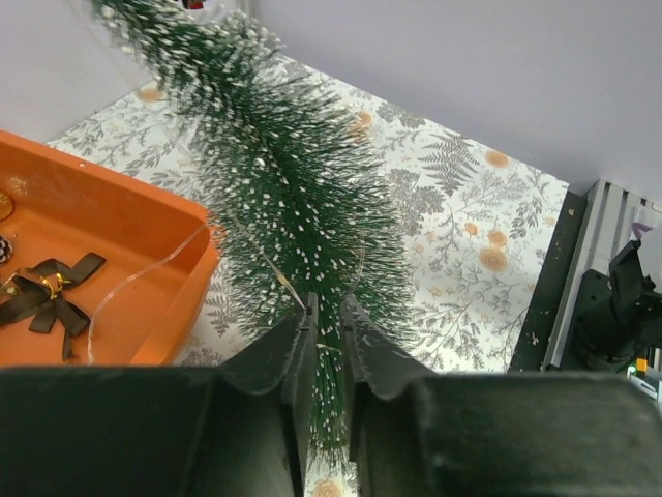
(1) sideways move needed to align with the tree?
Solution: For the tree: 0.5 in left.
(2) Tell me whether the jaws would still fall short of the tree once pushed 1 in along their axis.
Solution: yes
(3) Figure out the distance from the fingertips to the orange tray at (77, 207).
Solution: The gap is 17.4 in.
